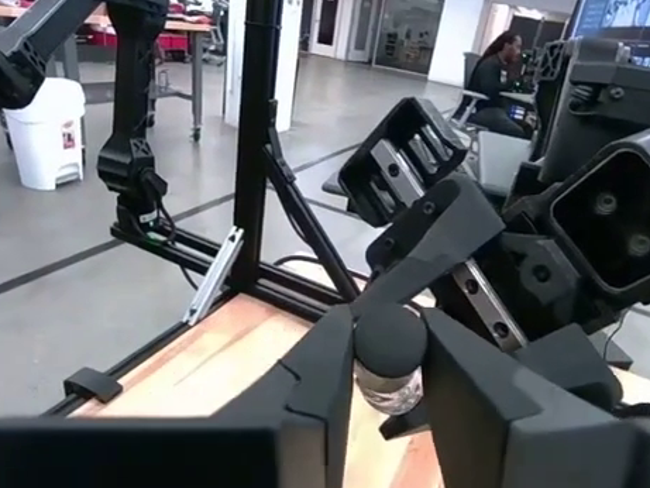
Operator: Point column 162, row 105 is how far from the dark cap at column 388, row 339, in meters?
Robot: 5.508
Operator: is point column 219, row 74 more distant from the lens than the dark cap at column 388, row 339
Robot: yes
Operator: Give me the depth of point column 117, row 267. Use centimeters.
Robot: 222.7
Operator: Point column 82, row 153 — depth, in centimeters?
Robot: 305.7
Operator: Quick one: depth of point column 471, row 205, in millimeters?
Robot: 166
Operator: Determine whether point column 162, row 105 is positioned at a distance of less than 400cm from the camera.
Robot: no
